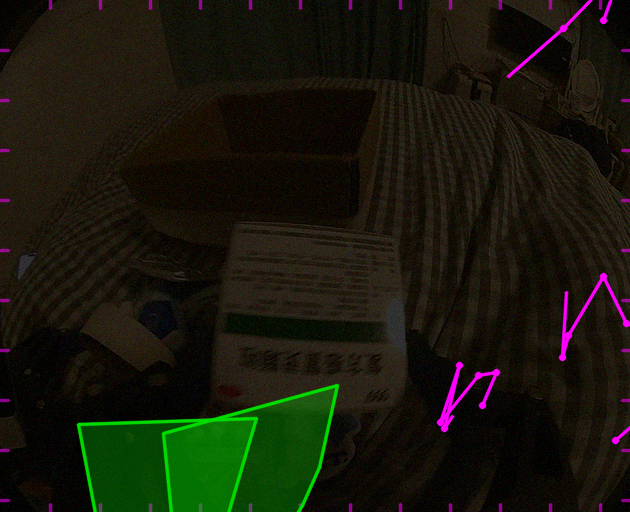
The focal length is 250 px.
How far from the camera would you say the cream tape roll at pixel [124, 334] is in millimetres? 121 mm.
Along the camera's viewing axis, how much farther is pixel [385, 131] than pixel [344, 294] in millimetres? 271 mm.
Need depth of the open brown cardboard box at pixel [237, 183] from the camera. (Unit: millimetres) 157 mm.
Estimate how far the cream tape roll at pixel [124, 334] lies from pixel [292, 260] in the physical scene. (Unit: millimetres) 128 mm.
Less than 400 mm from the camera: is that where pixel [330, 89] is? Yep.
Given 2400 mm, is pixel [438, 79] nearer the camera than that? Yep.
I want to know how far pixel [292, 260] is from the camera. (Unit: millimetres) 100 mm.
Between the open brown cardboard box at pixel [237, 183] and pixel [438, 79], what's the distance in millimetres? 2294 mm.
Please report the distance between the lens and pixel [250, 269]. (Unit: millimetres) 97 mm.
